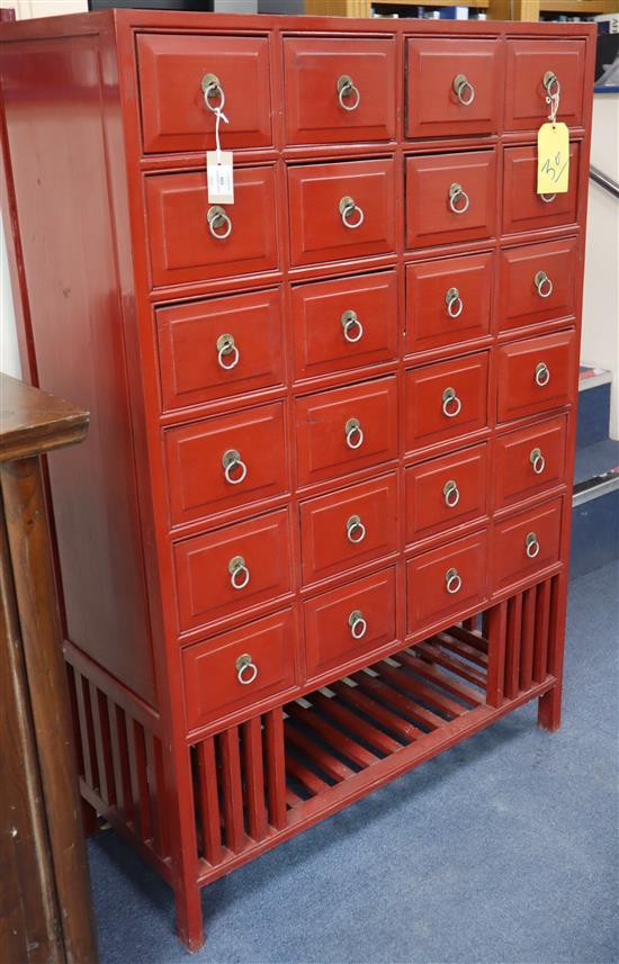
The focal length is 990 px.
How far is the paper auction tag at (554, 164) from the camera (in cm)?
194.7
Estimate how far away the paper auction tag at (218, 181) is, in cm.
145.6
